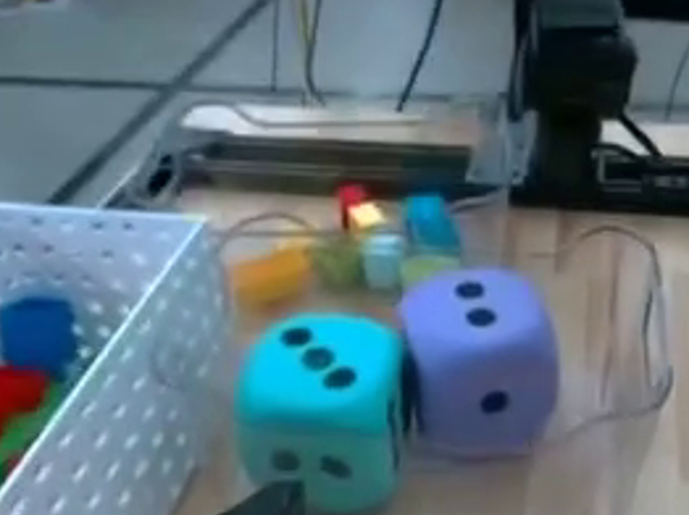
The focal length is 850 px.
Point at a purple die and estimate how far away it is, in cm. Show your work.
Position in the image: (477, 316)
Edges: (467, 271), (501, 452)
Size in the image = √((501 − 467)² + (452 − 271)²) = 184 px
True size ≈ 10.8 cm
Depth = focal length × true size ÷ size in the image = 850 × 10.8 ÷ 184 = 49.9 cm
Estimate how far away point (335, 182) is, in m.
0.75
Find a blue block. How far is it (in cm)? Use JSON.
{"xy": [429, 224], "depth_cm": 68.5}
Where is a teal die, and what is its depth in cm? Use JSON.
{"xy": [319, 405], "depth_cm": 42.4}
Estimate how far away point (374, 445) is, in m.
0.44
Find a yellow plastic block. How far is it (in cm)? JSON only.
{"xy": [266, 277], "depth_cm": 65.2}
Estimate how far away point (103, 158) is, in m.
2.69
